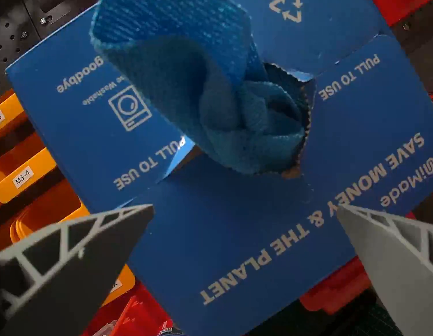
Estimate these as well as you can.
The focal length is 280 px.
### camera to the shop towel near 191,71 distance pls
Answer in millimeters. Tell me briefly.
The shop towel near 191,71 has a depth from the camera of 89 millimeters.

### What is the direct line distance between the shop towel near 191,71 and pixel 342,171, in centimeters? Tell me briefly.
The direct distance between the shop towel near 191,71 and pixel 342,171 works out to 9.2 centimeters.

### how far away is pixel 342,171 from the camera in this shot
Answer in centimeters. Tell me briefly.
In this image, the depth of pixel 342,171 is roughly 13.6 centimeters.

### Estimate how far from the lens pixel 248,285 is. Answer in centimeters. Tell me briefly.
The z-distance from the camera to pixel 248,285 is 14.1 centimeters.

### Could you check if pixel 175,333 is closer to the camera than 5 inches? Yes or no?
No.

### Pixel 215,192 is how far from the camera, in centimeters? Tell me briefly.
In this image, the depth of pixel 215,192 is roughly 13.5 centimeters.

